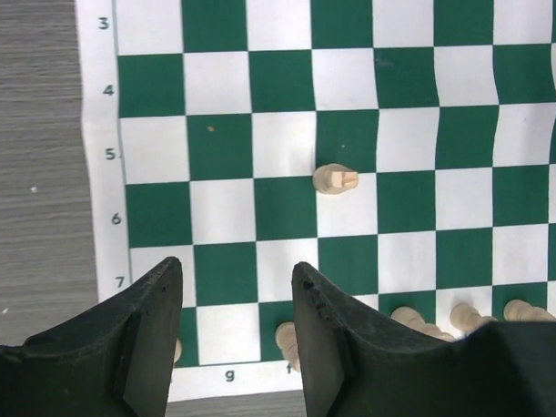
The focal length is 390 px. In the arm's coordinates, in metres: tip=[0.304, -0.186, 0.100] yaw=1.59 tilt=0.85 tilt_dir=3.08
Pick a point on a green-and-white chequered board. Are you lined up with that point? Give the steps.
Green-and-white chequered board: pixel (447, 95)
Going straight down, the gripper lands at: (224, 247)
Offset right in the image ≈ 0.133 m
Offset up in the image ≈ 0.089 m
Image right, in the arm's axes = (cos(yaw), sin(yaw)) = (cos(1.59), sin(1.59)) = (-0.019, 1.000)
Image up, in the arm's axes = (-sin(yaw), cos(yaw)) = (-1.000, -0.019)
Move = offset right × image right + offset up × image up = 0.133 × (-0.019, 1.000) + 0.089 × (-1.000, -0.019) = (-0.092, 0.131) m
Target = tip + move = (0.304, -0.186) + (-0.092, 0.131) = (0.212, -0.055) m
Length of the move = √((-0.092)² + 0.131²) = 0.160 m
Lined up (within 0.02 m)? 0.160 ≥ 0.02, so no
